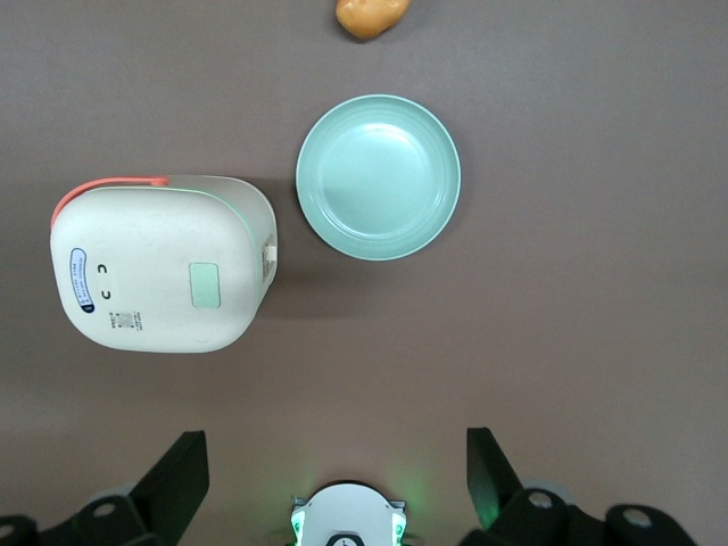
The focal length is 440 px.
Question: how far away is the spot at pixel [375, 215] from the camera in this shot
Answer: 56.1 cm.

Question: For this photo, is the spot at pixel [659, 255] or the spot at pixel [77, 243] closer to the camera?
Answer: The spot at pixel [77, 243].

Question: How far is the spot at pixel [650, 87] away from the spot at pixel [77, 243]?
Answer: 64.1 cm.

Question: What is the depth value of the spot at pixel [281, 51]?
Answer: 50.8 cm.

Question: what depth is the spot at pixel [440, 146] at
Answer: 52.7 cm.

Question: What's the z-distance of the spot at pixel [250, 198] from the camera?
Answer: 48.4 cm.

